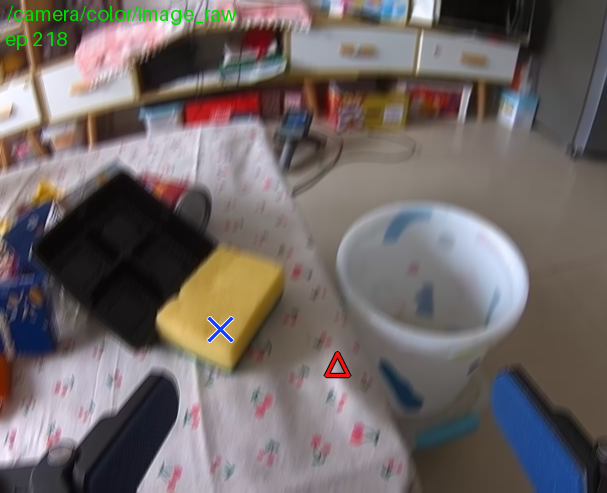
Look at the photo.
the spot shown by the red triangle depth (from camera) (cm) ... 25.1
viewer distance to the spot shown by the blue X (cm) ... 23.0
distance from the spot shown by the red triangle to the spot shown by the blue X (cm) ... 9.3
